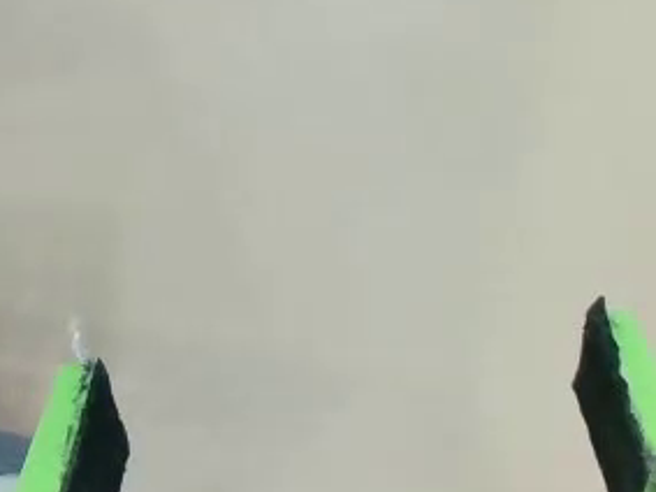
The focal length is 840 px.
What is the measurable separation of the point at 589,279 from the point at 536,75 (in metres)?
0.085

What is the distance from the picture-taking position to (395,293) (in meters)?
0.336

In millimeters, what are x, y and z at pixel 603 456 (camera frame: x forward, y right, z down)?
(128, 45, 34)

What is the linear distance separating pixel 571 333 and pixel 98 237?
197 millimetres

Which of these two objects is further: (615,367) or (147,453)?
(147,453)

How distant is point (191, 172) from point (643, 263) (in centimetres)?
19.0

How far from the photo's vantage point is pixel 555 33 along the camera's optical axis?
0.330m

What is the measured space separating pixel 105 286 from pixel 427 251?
131 mm

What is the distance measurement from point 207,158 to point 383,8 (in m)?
0.094

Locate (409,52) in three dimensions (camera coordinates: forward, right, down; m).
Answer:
(0.331, 0.033, -0.077)

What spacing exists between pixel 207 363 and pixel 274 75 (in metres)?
0.119

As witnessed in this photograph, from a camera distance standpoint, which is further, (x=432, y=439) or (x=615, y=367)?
(x=432, y=439)

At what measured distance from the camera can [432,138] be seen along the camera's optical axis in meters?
0.332

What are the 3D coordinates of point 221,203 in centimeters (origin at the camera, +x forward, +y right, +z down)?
(33.4, -4.2, -1.7)

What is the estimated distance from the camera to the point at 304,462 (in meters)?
0.339

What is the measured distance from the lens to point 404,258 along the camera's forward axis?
0.335 metres

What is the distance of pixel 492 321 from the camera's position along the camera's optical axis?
33.6cm

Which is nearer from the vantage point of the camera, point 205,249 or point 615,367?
point 615,367

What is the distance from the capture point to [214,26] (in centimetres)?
33.0

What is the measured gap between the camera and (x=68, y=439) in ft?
0.402

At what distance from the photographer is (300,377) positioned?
33.7cm
